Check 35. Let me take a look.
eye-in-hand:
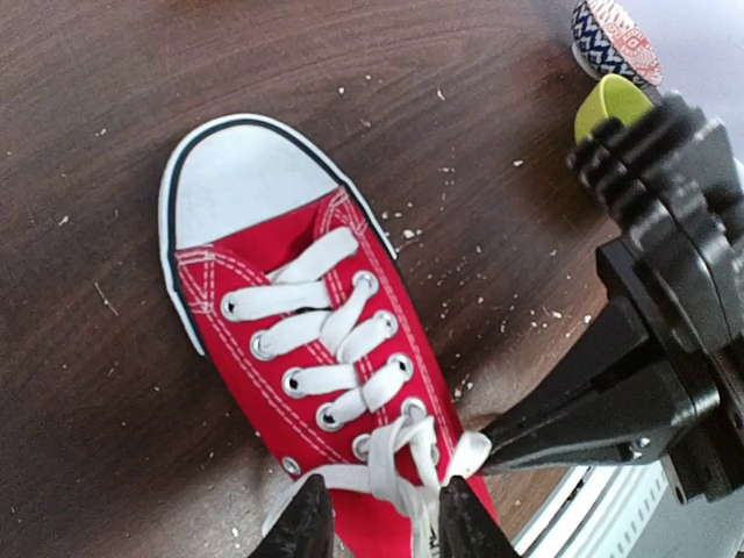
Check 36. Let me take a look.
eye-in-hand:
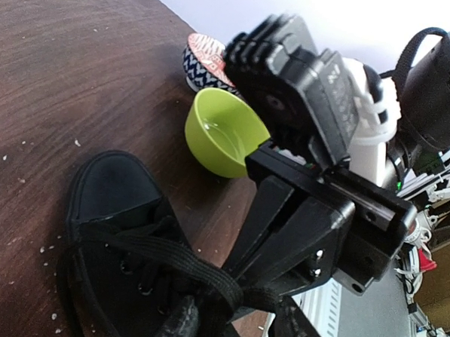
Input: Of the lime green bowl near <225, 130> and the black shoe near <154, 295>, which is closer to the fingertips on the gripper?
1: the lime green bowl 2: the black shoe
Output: 2
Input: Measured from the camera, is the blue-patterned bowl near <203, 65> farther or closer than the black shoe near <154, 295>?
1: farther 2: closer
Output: 1
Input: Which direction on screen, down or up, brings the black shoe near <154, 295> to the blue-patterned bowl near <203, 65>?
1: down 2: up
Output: 2
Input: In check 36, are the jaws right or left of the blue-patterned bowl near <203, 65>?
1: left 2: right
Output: 2
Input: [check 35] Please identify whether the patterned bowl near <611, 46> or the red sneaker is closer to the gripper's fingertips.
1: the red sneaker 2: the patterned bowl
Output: 1
